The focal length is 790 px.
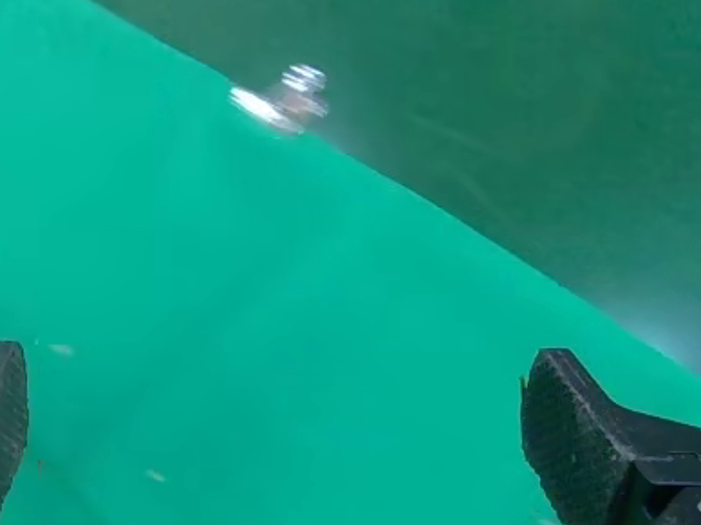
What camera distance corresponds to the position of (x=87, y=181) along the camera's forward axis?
2.237 ft

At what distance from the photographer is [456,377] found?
0.54 metres

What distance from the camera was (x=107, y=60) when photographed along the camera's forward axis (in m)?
0.76

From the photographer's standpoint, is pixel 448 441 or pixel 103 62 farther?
pixel 103 62

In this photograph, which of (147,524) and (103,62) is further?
(103,62)

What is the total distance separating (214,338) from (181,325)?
0.03 metres

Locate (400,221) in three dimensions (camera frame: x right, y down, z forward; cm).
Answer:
(3.5, -3.1, 61.5)

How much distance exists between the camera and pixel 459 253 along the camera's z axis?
0.59m

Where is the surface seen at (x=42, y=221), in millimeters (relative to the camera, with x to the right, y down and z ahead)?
(-271, -37, 666)

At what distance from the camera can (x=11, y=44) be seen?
2.628 ft

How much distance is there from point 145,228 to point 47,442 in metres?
0.20

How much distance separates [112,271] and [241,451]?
19.6cm

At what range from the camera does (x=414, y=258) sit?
594 millimetres

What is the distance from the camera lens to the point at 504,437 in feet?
1.68

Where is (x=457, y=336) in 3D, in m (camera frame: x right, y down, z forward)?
(0.071, 0.052, 0.555)

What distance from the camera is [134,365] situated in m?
0.58

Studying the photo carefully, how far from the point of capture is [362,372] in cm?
55.2

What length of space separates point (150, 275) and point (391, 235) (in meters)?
0.19

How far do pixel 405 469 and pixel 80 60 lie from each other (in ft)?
1.71

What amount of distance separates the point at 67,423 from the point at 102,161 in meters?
0.25
